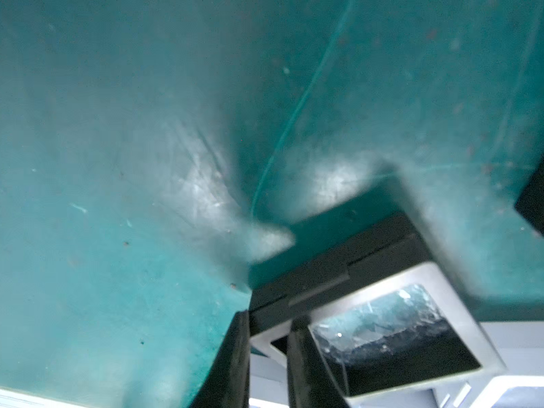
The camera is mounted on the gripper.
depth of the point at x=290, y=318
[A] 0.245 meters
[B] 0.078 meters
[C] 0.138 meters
B
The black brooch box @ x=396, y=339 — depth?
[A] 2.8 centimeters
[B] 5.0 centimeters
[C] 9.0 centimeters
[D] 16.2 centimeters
C
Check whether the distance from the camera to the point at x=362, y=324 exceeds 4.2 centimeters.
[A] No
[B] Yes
B
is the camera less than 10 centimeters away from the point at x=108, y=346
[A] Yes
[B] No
B
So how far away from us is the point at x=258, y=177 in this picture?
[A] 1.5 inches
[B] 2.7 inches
B
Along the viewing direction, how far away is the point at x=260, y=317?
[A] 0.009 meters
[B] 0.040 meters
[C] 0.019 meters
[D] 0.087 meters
D
